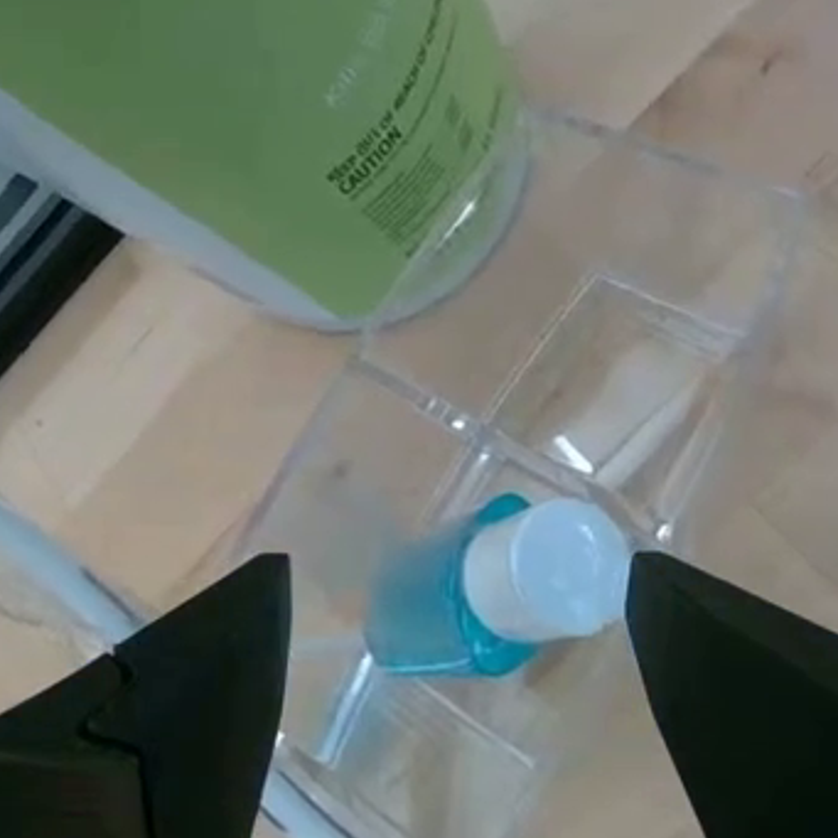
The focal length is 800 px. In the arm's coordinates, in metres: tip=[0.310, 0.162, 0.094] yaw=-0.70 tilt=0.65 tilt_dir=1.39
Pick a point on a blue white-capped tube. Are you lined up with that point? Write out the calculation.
Blue white-capped tube: at (512, 593)
Spot straight below the gripper: (486, 582)
Error right in the picture ≈ 0.004 m
Error up in the picture ≈ -0.002 m
Picture right, in the arm's axes = (cos(yaw), sin(yaw)) = (cos(-0.70), sin(-0.70)) = (0.765, -0.644)
Picture up, in the arm's axes = (-sin(yaw), cos(yaw)) = (0.644, 0.765)
Move = error right × picture right + error up × picture up = 0.004 × (0.765, -0.644) + (-0.002) × (0.644, 0.765) = (0.002, -0.004) m
Target = tip + move = (0.310, 0.162) + (0.002, -0.004) = (0.312, 0.158) m
Length of the move = √(0.002² + (-0.004)²) = 0.004 m
Lined up (within 0.02 m)? 0.004 < 0.02, so yes
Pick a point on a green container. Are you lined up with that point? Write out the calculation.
Green container: at (227, 126)
Spot straight below the gripper: (486, 582)
Error right in the picture ≈ -0.039 m
Error up in the picture ≈ 0.078 m
Picture right, in the arm's axes = (cos(yaw), sin(yaw)) = (cos(-0.70), sin(-0.70)) = (0.765, -0.644)
Picture up, in the arm's axes = (-sin(yaw), cos(yaw)) = (0.644, 0.765)
Move = error right × picture right + error up × picture up = -0.039 × (0.765, -0.644) + 0.078 × (0.644, 0.765) = (0.020, 0.085) m
Target = tip + move = (0.310, 0.162) + (0.020, 0.085) = (0.330, 0.247) m
Length of the move = √(0.020² + 0.085²) = 0.087 m
Lined up (within 0.02 m)? 0.087 ≥ 0.02, so no
